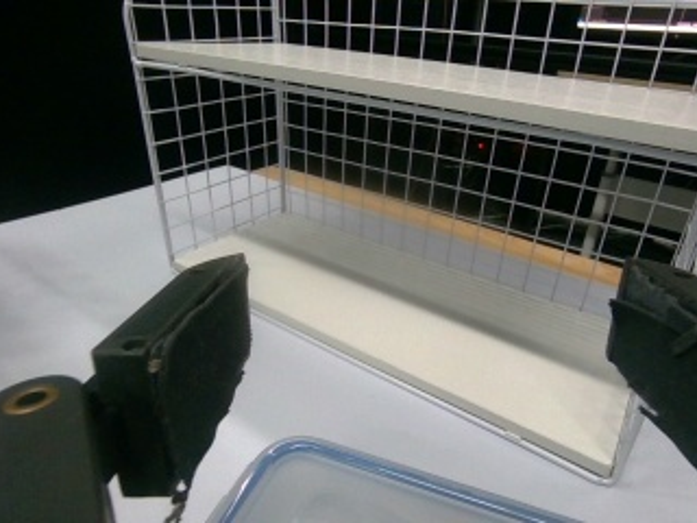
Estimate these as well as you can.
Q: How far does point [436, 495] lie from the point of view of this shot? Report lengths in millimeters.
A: 255
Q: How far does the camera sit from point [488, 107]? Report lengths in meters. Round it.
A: 0.22
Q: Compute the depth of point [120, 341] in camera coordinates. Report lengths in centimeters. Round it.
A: 7
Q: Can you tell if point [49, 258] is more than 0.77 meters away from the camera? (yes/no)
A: no
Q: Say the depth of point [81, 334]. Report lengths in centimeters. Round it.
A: 37
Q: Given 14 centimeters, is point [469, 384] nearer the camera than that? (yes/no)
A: no
